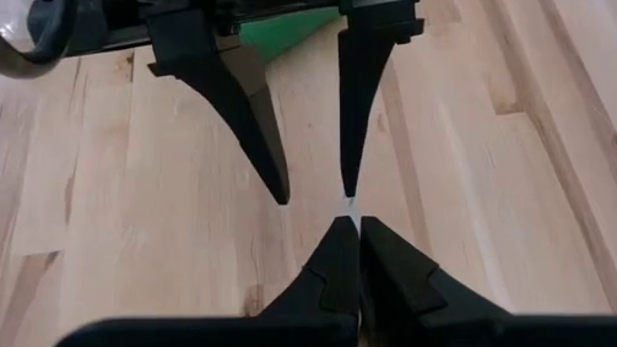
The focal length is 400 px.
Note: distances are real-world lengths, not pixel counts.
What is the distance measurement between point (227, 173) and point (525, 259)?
231 millimetres

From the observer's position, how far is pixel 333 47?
0.364 m

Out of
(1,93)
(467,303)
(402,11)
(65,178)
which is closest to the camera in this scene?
(467,303)

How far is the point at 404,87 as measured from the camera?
341 millimetres

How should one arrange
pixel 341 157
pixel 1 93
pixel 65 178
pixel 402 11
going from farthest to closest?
pixel 1 93, pixel 65 178, pixel 341 157, pixel 402 11

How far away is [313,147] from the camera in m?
0.325

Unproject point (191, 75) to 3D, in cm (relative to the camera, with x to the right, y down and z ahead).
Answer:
(-4.3, -3.6, 14.7)

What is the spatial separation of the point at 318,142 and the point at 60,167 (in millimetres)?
216

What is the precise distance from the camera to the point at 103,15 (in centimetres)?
13.6

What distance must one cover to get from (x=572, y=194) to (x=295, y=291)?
0.302 m

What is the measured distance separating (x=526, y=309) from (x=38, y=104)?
43.3cm

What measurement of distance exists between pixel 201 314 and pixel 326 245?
22.8cm

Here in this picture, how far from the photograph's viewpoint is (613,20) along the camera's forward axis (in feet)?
1.151

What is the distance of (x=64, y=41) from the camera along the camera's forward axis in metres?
0.130

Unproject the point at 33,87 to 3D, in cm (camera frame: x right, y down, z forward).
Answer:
(-25.4, -8.0, 37.3)

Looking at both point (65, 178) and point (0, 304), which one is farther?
point (65, 178)

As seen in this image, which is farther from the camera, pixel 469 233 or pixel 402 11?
pixel 469 233

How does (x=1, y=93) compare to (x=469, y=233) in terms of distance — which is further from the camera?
(x=1, y=93)

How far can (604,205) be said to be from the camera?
0.287 meters

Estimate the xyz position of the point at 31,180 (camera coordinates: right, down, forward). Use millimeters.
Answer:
(-230, 6, 334)

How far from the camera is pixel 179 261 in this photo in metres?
0.297

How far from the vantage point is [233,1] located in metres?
0.147

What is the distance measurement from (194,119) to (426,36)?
22.0 cm
